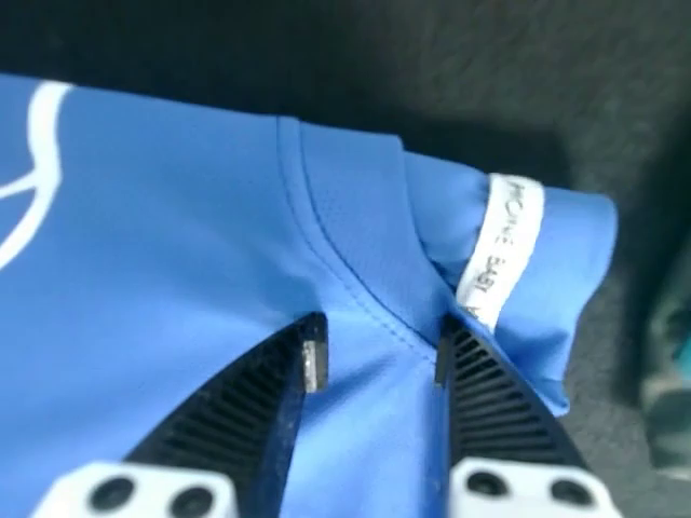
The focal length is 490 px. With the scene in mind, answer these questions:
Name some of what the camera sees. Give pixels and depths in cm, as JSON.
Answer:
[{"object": "white neck label", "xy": [499, 254], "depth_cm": 11.4}]

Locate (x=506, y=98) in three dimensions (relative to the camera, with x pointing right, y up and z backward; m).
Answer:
(0.035, 0.037, -0.112)

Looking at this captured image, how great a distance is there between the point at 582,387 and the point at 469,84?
90 mm

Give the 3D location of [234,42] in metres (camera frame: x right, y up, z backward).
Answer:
(-0.026, 0.048, -0.108)

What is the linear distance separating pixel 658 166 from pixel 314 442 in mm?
113

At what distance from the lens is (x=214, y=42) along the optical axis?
0.108 m

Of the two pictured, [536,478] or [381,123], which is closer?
[536,478]

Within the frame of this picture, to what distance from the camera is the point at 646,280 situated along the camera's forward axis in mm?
128

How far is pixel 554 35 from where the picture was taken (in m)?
0.107

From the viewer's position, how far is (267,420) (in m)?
0.094

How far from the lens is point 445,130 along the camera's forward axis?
0.114 metres

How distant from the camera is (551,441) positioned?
0.088 meters

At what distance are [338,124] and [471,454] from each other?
0.076 m

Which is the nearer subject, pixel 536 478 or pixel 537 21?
pixel 536 478

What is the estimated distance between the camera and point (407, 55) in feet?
0.356

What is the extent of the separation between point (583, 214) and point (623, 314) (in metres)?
0.035

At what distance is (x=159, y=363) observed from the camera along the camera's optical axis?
5.10 inches

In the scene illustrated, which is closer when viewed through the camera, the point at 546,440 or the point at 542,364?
the point at 546,440
